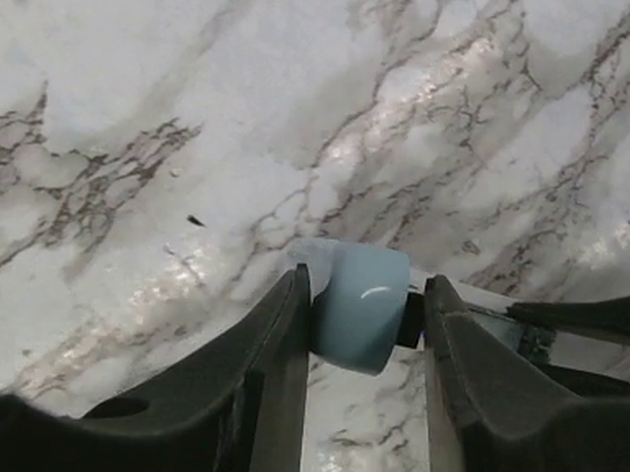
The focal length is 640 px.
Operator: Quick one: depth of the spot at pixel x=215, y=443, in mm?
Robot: Depth: 67 millimeters.
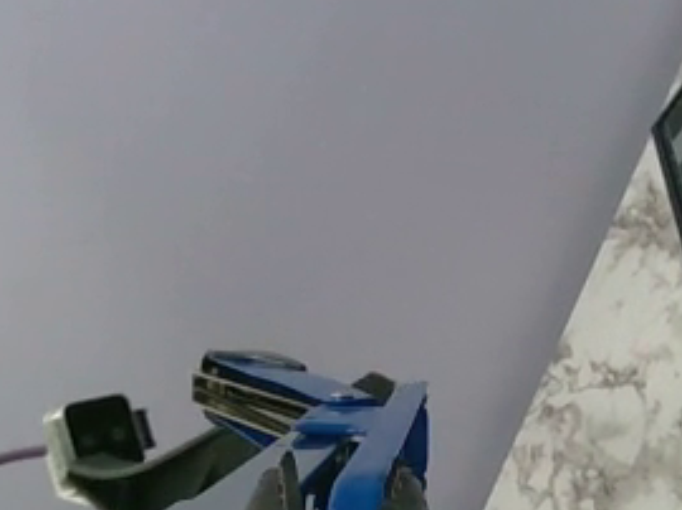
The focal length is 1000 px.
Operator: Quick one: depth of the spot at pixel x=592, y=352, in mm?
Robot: Depth: 765 millimeters.
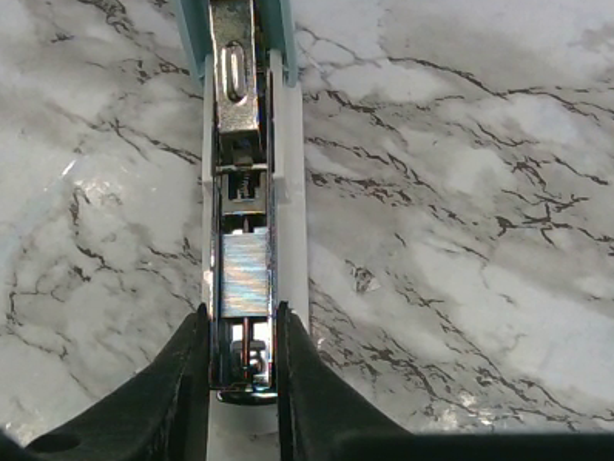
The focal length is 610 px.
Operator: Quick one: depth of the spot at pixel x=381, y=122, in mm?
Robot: Depth: 187 millimeters.
